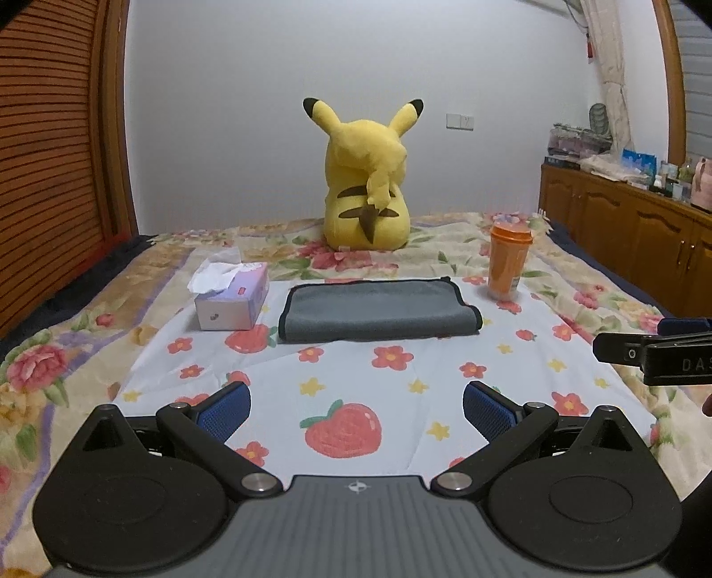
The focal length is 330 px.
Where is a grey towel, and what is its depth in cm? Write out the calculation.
Pixel: (418, 307)
Edges: (281, 313), (474, 306)
Size in pixels = √((474 - 281)² + (313 - 306)²) = 193 px
Physical size ≈ 29.7 cm
Depth = focal length · physical size / size in pixels = 330 · 29.7 / 193 = 50.8 cm
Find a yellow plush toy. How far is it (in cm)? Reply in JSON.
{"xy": [367, 211], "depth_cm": 78.8}
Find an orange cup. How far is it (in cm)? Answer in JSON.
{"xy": [510, 239], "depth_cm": 52.4}
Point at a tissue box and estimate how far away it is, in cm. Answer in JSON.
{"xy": [233, 307], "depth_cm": 47.4}
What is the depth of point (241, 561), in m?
0.037
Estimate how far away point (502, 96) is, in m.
1.545
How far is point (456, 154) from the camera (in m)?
1.724
